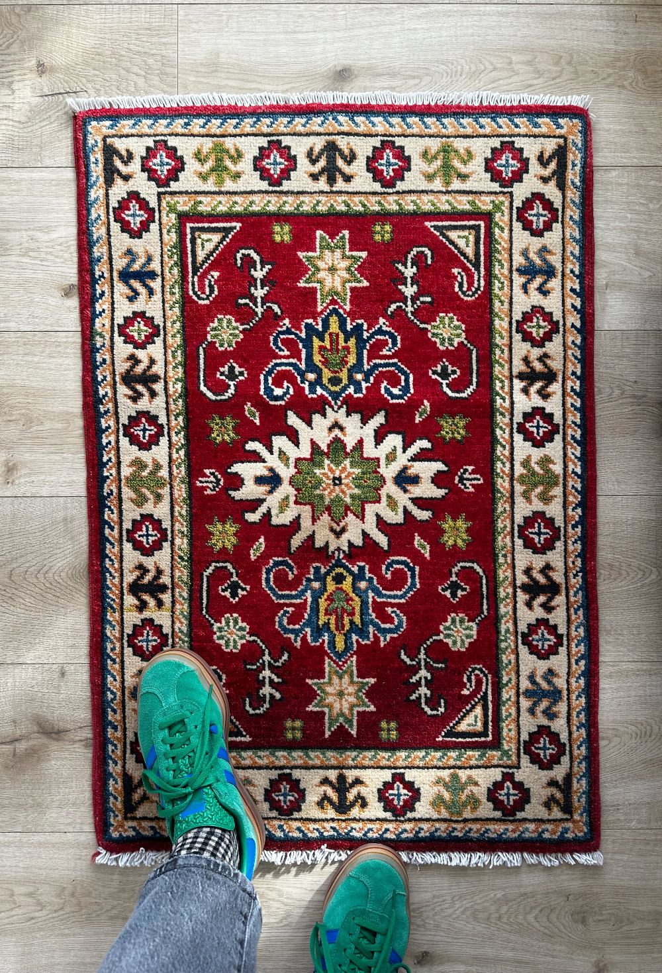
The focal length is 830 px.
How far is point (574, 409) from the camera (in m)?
1.000
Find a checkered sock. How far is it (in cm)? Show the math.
Position in the image: (209, 844)
Edge pixels: (175, 842), (238, 848)
Apparent span = √((238 - 175)² + (848 - 842)²) = 63 px
True span ≈ 7.0 cm
Distance from the camera = focal length · true span / apparent span = 830 · 7.0 / 63 = 92.2 cm
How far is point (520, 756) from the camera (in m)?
0.999
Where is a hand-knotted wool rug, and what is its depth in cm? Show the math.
Position in the image: (347, 462)
Edge pixels: (300, 101), (411, 859)
Apparent span = √((411 - 300)² + (859 - 101)²) = 766 px
True span ≈ 92.0 cm
Distance from the camera = focal length · true span / apparent span = 830 · 92.0 / 766 = 99.7 cm
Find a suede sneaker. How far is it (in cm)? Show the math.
Position in the image: (192, 752)
Edge pixels: (157, 655), (247, 877)
Apparent span = √((247 - 157)² + (877 - 655)²) = 240 px
True span ≈ 27.7 cm
Distance from the camera = focal length · true span / apparent span = 830 · 27.7 / 240 = 95.8 cm
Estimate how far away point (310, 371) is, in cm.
99.9
